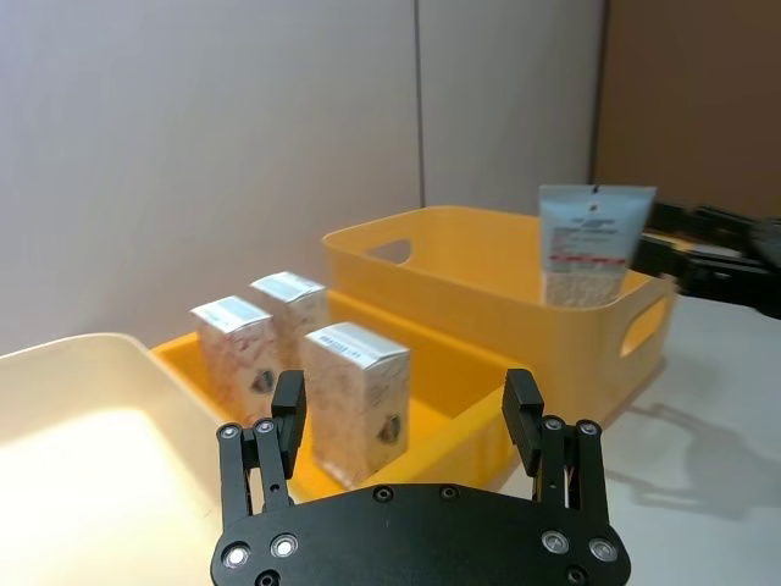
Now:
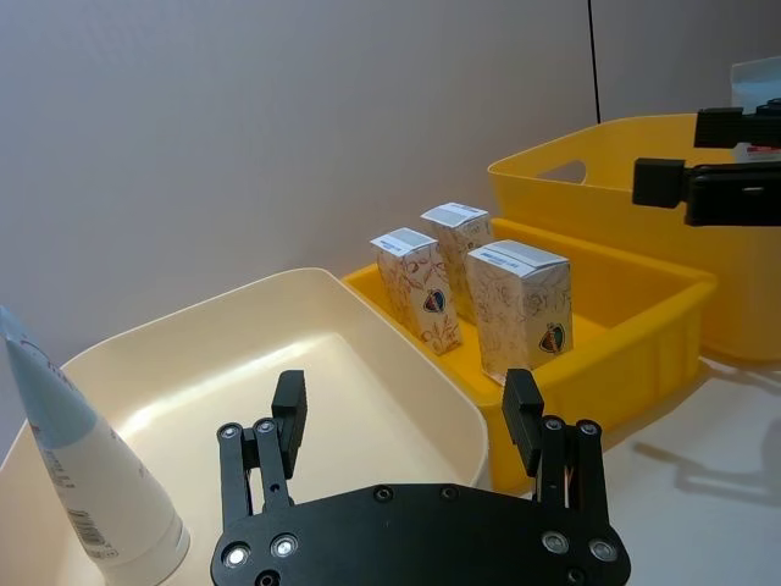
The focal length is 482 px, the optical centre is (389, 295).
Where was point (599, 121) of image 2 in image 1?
[424, 201]
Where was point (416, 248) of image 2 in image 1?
[247, 323]
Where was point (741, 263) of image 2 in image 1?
[551, 358]
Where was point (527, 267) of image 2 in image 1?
[370, 358]
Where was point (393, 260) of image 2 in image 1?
[219, 335]
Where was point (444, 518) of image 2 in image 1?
on the gripper
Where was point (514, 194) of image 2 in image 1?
[349, 269]
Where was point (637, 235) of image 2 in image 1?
[465, 323]
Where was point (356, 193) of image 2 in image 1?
[177, 251]
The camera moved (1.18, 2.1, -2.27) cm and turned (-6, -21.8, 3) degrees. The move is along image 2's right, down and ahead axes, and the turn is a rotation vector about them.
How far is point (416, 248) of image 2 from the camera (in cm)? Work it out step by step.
In image 1: (247, 323)
Lens distortion: small
Corrected for the turn = (247, 323) rotated by (6, 21.8, -3) degrees = (435, 274)
Disparity in y = 274 - 248 = 26 px
Pixels from centre = 274 - 295 = -21 px
Depth = (focal length · move down - pixels from centre · move ahead) / disparity = (482 · 2.1 - (-21) · (-2.27)) / 26 = (1012.2 - 47.67) / 26 = 964.53 / 26 = 37.1 cm
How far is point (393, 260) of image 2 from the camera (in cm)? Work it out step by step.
In image 1: (219, 335)
Lens distortion: small
Corrected for the turn = (219, 335) rotated by (6, 21.8, -3) degrees = (410, 287)
Disparity in y = 287 - 260 = 27 px
Pixels from centre = 287 - 295 = -8 px
Depth = (focal length · move down - pixels from centre · move ahead) / disparity = (482 · 2.1 - (-8) · (-2.27)) / 27 = (1012.2 - 18.16) / 27 = 994.04 / 27 = 36.8 cm
